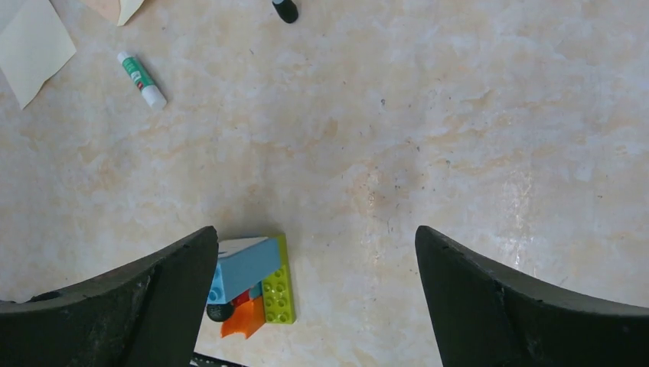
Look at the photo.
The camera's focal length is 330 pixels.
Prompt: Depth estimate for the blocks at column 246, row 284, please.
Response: 28.2cm

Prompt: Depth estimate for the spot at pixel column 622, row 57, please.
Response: 25.8cm

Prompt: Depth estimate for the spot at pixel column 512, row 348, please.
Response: 7.4cm

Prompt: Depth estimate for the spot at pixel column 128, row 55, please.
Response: 39.8cm

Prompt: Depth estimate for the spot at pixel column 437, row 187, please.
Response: 30.8cm

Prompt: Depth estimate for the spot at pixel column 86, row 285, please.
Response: 8.1cm

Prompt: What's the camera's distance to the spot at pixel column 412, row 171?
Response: 31.4cm

